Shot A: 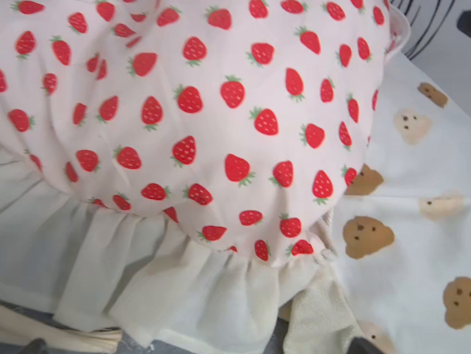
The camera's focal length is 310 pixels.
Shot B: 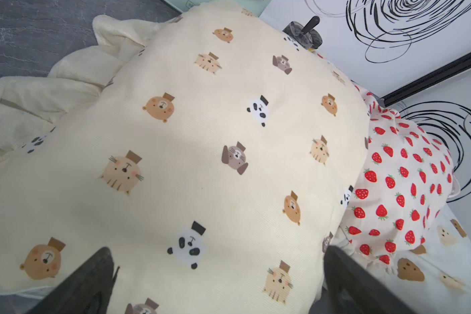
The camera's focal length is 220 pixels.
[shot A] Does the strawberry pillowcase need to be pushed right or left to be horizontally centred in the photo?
right
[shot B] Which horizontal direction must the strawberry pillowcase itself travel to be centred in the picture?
left
